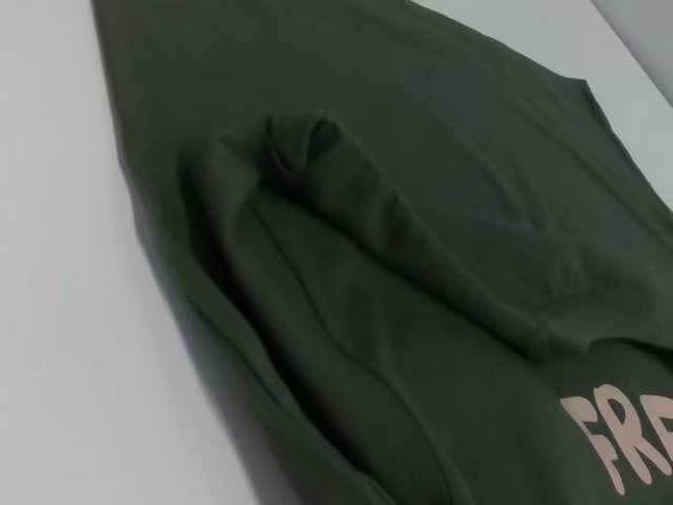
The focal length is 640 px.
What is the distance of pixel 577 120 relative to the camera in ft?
1.953

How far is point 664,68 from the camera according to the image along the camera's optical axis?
892mm

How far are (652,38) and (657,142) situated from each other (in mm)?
275

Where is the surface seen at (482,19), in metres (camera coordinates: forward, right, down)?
(0.610, 0.144, -0.224)

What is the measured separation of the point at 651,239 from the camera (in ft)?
1.660

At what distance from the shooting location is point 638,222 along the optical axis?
0.514m

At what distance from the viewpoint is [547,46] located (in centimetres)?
68.7

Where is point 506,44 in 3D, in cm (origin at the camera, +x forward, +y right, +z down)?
(60.5, 16.6, -19.8)

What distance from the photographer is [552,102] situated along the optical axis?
58.0 centimetres

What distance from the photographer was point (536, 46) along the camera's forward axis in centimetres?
66.1

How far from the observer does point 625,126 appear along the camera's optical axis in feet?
2.221

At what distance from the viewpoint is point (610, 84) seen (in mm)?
753

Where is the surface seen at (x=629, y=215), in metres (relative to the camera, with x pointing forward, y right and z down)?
(0.514, 0.238, -0.033)

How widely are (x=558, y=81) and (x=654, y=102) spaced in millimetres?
288

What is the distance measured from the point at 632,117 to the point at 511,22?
180 mm
